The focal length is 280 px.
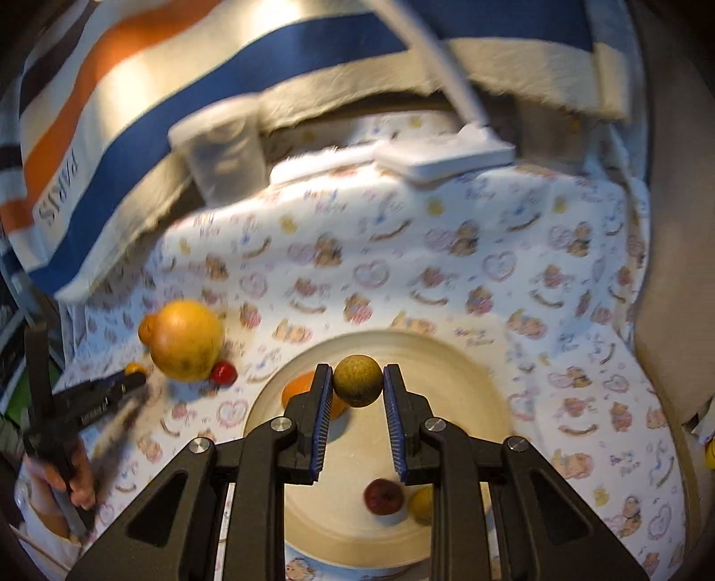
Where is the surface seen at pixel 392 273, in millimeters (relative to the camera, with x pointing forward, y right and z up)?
(271, 34, 28)

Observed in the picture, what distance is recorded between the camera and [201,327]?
0.234 m

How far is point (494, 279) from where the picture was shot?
0.258 meters

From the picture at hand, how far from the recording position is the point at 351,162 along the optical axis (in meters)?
0.254

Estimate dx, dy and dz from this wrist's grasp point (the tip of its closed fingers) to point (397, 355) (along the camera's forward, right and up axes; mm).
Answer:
(110, 34, -11)

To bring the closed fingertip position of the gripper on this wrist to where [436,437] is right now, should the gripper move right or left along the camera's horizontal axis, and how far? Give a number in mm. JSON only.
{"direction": "right", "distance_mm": 22}

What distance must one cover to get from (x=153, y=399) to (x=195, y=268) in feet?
0.559

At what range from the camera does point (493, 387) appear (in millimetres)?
179

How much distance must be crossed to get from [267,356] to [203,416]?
0.316 feet

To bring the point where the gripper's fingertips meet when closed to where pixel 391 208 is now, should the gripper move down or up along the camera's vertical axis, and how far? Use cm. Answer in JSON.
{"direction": "up", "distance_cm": 11.7}

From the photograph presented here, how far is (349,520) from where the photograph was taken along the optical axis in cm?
14.5

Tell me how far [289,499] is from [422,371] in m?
0.151

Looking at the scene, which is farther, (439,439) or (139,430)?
(139,430)

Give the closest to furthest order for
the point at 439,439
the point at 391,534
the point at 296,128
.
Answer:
the point at 439,439, the point at 391,534, the point at 296,128

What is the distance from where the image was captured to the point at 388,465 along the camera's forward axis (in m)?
0.175

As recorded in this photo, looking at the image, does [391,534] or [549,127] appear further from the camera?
[549,127]

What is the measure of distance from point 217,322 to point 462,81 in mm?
336

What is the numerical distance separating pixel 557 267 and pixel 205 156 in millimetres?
374

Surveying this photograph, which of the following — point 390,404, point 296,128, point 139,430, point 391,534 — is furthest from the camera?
point 296,128

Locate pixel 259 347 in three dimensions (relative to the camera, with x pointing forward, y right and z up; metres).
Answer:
(0.294, -0.112, -0.052)

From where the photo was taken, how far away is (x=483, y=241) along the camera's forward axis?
0.239m

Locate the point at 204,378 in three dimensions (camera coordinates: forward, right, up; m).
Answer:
(0.247, -0.160, -0.080)

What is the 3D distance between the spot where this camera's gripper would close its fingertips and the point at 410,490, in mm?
93

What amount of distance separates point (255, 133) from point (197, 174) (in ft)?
0.246

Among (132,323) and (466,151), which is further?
(132,323)

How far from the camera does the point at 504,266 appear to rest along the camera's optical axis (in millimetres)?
249

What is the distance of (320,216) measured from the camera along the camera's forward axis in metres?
0.236
